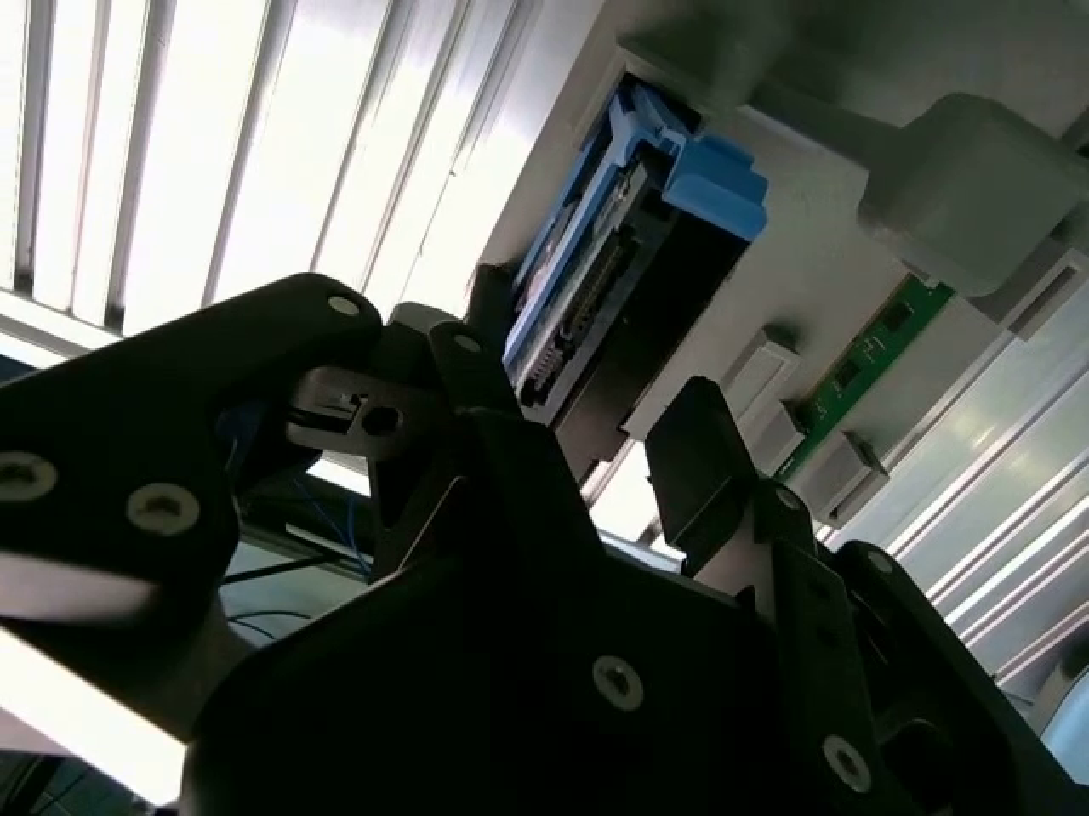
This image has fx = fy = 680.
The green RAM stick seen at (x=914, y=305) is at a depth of 258mm.
